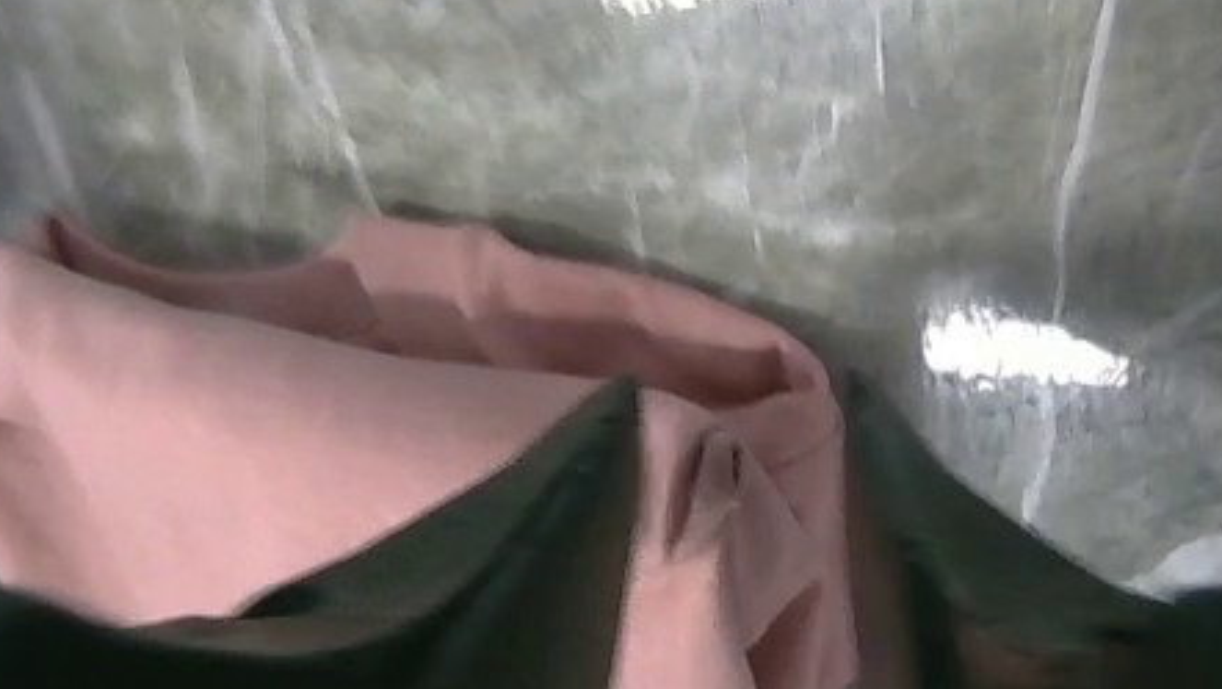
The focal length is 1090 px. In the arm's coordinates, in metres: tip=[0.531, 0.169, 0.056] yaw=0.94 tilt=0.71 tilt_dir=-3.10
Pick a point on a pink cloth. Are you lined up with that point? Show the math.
Pink cloth: pixel (161, 441)
Where the gripper would land if it went straight down: (854, 315)
Offset right in the picture ≈ -0.126 m
Offset up in the picture ≈ -0.034 m
Picture right, in the arm's axes = (cos(yaw), sin(yaw)) = (cos(0.94), sin(0.94)) = (0.590, 0.808)
Picture up, in the arm's axes = (-sin(yaw), cos(yaw)) = (-0.808, 0.590)
Move = offset right * picture right + offset up * picture up = -0.126 * (0.590, 0.808) + (-0.034) * (-0.808, 0.590) = (-0.047, -0.122) m
Target = tip + move = (0.531, 0.169) + (-0.047, -0.122) = (0.484, 0.047) m
Distance to move = sqrt((-0.047)^2 + (-0.122)^2) = 0.131 m
Lined up (within 0.02 m)? 0.131 >= 0.02, so no
